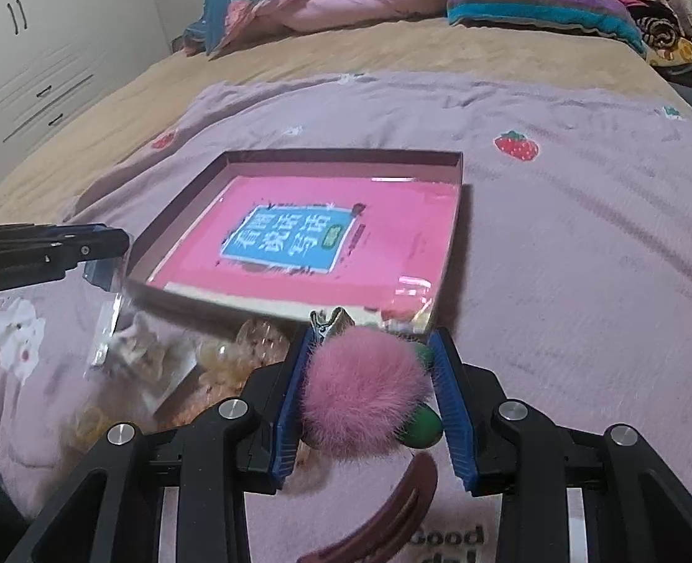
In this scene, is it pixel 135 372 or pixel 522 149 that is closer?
pixel 135 372

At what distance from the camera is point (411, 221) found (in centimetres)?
36.0

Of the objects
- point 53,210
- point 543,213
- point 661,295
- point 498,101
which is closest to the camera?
point 661,295

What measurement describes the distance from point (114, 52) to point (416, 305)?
282.9cm

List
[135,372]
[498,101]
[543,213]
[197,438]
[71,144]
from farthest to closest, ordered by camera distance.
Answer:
1. [71,144]
2. [498,101]
3. [543,213]
4. [135,372]
5. [197,438]

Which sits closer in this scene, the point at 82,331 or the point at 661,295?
the point at 661,295

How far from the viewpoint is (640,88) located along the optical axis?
0.517m

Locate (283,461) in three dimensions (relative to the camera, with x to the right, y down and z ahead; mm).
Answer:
(-13, 37, 71)

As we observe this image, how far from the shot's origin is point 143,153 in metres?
0.548

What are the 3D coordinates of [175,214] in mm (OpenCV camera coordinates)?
(-197, -73, 405)

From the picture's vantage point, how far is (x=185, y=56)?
1.402 meters

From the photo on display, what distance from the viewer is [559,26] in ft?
2.611

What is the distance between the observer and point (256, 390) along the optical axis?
8.9cm

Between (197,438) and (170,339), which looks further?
(170,339)

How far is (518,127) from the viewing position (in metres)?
0.438

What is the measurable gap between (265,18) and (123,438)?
1.433m

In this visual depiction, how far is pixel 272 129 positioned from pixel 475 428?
552 mm

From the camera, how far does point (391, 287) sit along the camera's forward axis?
307 millimetres

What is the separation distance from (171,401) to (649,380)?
34.9 cm

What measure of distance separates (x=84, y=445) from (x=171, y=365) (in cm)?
11.2

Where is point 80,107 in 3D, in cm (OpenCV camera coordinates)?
(-175.2, -105.6, 183.8)

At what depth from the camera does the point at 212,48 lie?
1.188 metres

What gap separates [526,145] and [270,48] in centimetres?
103.8
